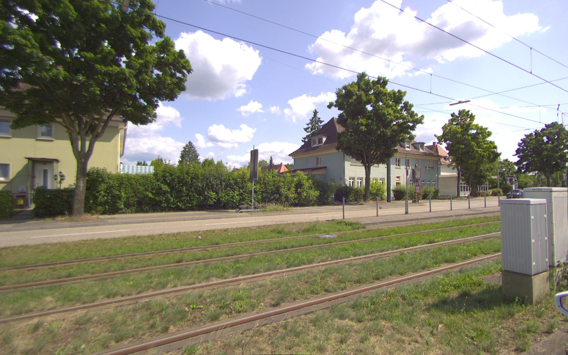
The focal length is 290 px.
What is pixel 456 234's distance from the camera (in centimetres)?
880

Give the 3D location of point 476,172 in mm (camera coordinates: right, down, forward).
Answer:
(31109, -1155, 47648)

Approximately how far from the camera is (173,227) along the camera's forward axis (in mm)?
9093

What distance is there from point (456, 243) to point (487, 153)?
42.5 meters

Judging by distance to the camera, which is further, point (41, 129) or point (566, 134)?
point (566, 134)

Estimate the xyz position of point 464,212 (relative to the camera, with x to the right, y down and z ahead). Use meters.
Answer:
(9.48, 1.67, 15.46)

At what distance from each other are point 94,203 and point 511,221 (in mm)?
19259

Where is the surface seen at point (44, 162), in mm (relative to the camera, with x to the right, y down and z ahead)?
(-16719, -1160, 20166)

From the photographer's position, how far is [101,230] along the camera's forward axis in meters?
9.40

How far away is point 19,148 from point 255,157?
620 inches

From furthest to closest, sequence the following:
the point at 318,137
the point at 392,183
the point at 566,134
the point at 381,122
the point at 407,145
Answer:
the point at 566,134 > the point at 407,145 > the point at 318,137 > the point at 392,183 > the point at 381,122

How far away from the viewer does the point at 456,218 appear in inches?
504

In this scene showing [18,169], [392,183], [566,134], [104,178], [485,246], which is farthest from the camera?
[566,134]

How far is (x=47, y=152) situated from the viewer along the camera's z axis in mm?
19526

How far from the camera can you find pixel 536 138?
59.3 metres

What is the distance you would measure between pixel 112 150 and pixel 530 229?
24.7 meters

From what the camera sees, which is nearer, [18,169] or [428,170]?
[18,169]

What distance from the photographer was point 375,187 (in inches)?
1300

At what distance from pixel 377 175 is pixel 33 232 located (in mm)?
36014

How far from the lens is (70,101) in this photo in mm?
13700

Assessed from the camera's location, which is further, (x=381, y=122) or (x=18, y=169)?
(x=381, y=122)

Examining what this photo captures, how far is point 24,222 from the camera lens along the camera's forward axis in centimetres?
1199

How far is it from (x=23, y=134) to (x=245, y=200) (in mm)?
15449
